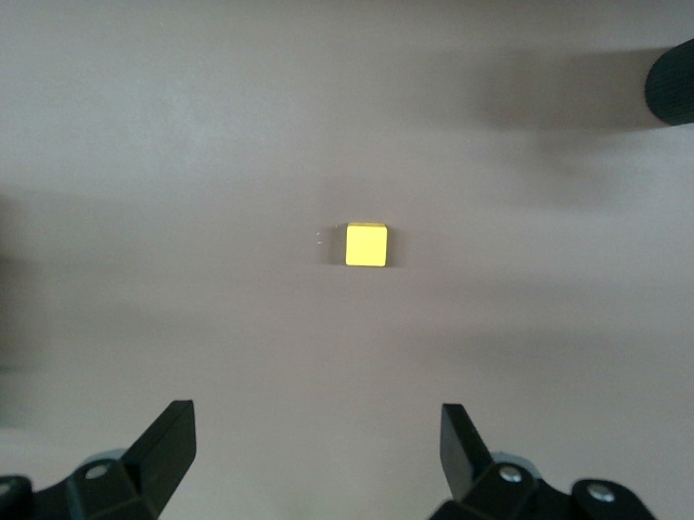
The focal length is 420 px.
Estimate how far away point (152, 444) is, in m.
0.120
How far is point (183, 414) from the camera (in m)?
0.141
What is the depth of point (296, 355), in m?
0.610
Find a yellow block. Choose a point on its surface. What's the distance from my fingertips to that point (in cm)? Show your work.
Where the fingertips would meet: at (322, 414), depth ≈ 16.4 cm
Yellow block: at (367, 237), depth ≈ 50.9 cm
Forward = object depth − fingertip depth = 50.9 − 16.4 = 34.5 cm
Right of the fingertips ≈ 3.2 cm
Down from the fingertips ≈ -8.9 cm
Total distance = √(forward² + right² + down²) = √(34.5² + 3.2² + (-8.9)²) = 35.8 cm
